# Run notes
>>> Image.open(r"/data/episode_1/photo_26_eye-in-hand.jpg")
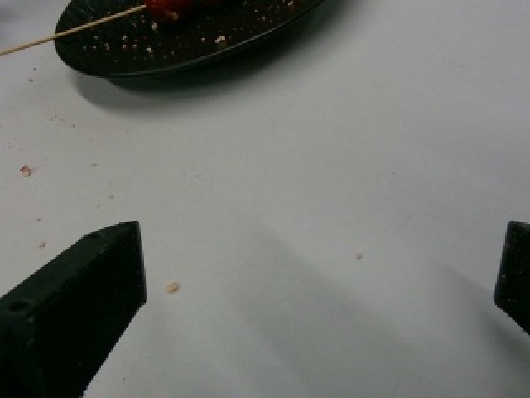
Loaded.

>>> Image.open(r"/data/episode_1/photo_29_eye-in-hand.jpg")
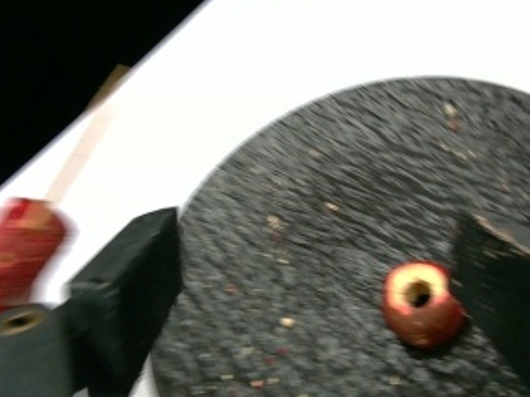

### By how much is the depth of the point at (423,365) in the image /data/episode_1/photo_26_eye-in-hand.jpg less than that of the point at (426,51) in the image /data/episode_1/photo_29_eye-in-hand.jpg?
16.2 cm.

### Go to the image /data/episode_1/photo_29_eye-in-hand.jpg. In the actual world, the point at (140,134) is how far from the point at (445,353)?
33.2 cm.

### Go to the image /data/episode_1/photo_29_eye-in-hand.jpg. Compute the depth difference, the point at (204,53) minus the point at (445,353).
30.6 cm.

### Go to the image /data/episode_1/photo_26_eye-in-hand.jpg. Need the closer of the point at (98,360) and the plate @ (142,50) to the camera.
The point at (98,360).

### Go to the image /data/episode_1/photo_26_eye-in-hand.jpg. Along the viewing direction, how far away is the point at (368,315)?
11.0 cm.

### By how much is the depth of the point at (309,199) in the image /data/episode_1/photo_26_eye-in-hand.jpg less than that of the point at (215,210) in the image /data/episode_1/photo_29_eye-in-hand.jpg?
9.1 cm.

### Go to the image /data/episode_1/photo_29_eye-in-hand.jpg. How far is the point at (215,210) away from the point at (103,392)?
16.1 cm.

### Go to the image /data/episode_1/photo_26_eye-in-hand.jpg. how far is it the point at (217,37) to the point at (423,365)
19.1 cm.

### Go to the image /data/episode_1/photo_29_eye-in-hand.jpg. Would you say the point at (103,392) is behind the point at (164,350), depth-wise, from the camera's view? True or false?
False.

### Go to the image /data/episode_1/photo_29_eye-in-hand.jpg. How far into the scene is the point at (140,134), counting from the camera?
38.8 cm.

